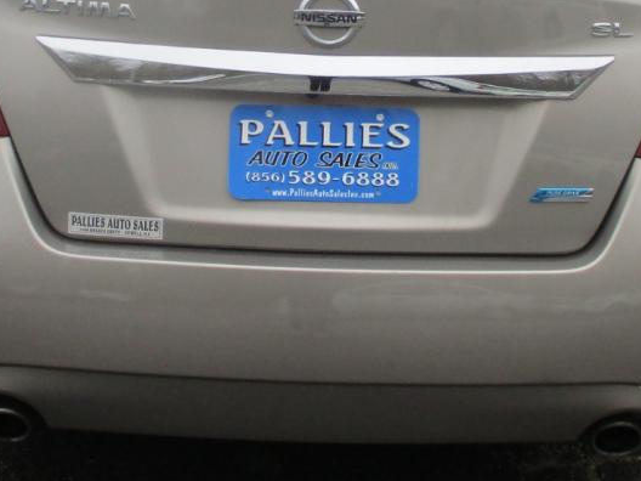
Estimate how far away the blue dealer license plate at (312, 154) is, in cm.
224.6
